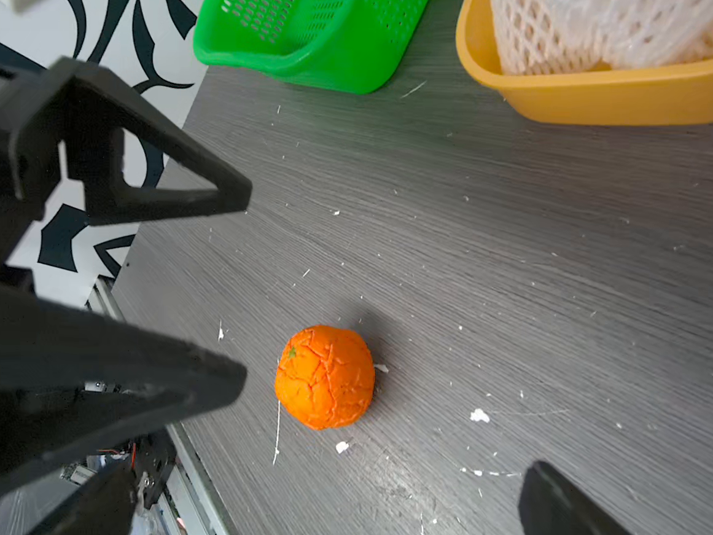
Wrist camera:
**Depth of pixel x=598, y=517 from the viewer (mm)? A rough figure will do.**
78

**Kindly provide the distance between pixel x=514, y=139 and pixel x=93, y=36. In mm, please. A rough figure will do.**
627

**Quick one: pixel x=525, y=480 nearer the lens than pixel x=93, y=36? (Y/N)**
Y

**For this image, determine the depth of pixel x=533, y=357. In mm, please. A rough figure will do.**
242

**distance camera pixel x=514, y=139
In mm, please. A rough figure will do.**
279

